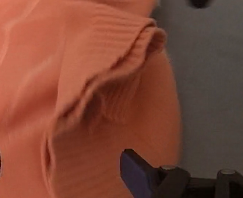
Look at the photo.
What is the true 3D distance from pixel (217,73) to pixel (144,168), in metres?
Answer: about 0.155 m
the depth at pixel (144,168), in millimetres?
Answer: about 110 mm
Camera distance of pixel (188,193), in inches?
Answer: about 3.6 in
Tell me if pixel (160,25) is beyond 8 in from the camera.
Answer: yes
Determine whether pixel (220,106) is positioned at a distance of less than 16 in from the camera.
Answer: yes
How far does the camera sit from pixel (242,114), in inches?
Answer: about 8.4 in
